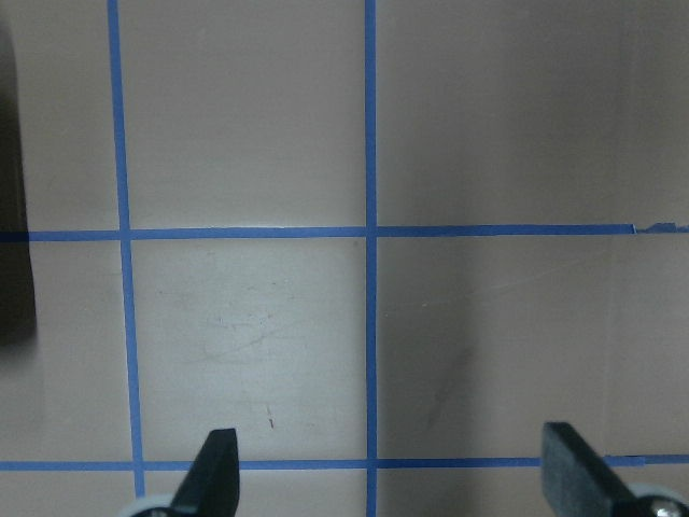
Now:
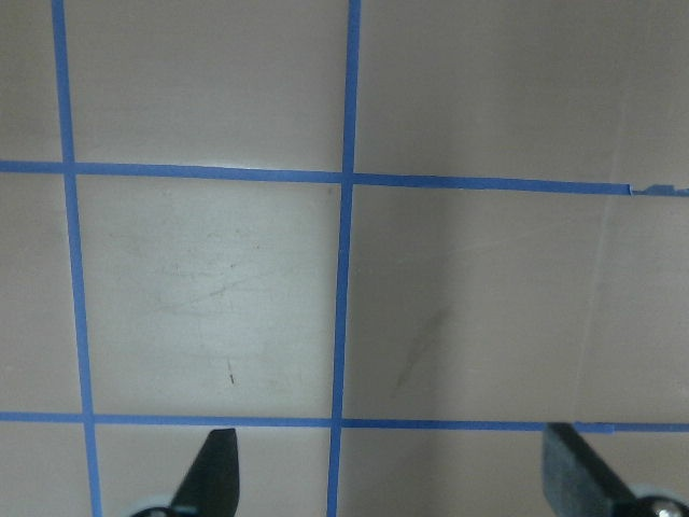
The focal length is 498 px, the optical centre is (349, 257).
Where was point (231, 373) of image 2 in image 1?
[271, 417]
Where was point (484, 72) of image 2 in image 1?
[489, 132]
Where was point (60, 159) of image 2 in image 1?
[117, 228]
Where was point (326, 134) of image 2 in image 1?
[351, 193]
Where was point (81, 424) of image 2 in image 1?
[131, 472]
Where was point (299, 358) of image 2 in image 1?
[334, 401]
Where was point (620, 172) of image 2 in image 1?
[623, 213]
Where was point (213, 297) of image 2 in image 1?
[253, 346]
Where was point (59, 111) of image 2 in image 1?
[117, 186]
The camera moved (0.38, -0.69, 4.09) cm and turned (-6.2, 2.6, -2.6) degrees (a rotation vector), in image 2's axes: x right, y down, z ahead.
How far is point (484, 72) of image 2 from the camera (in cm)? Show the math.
Same point in image 1: (489, 132)
Lens distortion: small
Corrected for the turn = (489, 132) rotated by (6.2, -2.6, 2.6) degrees = (476, 81)
Disparity in y = 81 - 72 = 9 px, too small to triangulate
Estimated depth: about 42.0 cm
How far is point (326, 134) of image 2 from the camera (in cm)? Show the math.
Same point in image 1: (351, 193)
Lens distortion: small
Corrected for the turn = (351, 193) rotated by (6.2, -2.6, 2.6) degrees = (332, 137)
Disparity in x = 332 - 326 = 6 px, too small to triangulate
Estimated depth: about 42.7 cm
